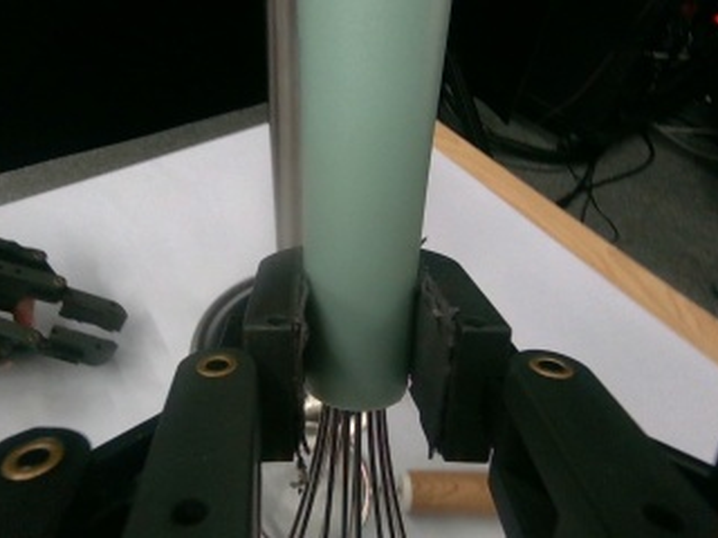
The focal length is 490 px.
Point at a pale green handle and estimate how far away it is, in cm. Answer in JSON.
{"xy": [371, 45], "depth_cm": 7.2}
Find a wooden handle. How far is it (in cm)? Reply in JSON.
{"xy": [438, 492], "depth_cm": 25.9}
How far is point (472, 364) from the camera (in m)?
0.07
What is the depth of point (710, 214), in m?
1.39
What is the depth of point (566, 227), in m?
0.46
